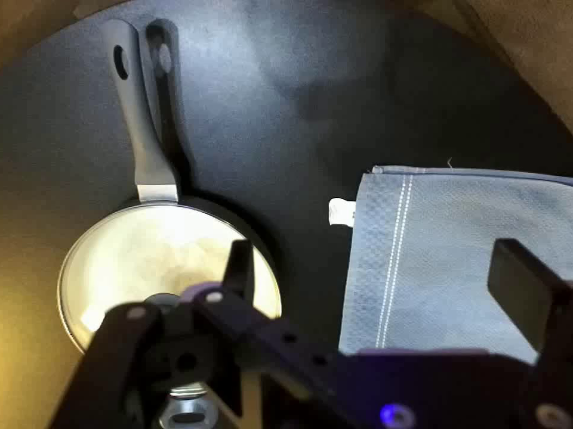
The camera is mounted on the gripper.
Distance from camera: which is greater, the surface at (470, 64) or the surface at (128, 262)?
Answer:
surface at (128, 262)
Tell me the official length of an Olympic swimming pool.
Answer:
50 metres
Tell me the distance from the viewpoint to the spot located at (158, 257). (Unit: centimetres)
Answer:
58.1
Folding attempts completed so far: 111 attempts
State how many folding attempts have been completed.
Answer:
111 folding attempts have been completed.
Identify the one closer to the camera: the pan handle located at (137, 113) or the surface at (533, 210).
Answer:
pan handle located at (137, 113)
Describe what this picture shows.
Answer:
A pan with a grey handle and a folded blue cloth with a white tag lie on a dark surface, with black gripper parts in the foreground.
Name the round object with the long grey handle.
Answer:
A pan
